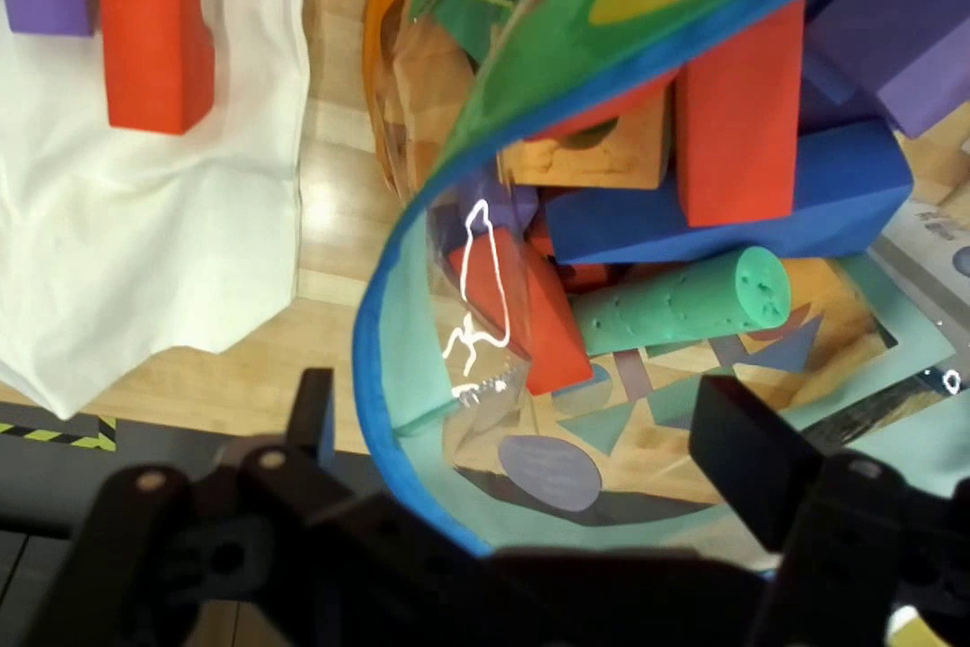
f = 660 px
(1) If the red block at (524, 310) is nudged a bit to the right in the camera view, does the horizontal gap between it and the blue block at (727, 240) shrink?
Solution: yes
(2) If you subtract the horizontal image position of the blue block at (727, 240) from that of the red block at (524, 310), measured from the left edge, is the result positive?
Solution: no
